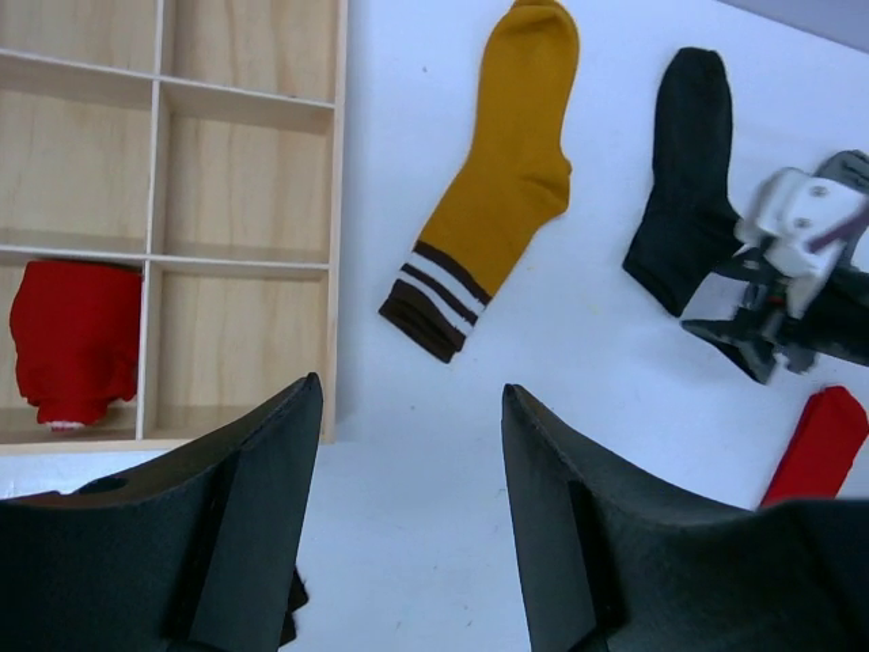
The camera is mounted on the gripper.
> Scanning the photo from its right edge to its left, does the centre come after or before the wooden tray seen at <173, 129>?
Before
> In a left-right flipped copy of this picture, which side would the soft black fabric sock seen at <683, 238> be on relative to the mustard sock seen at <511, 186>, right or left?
Left
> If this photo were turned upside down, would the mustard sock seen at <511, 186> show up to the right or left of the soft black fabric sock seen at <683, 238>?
Right
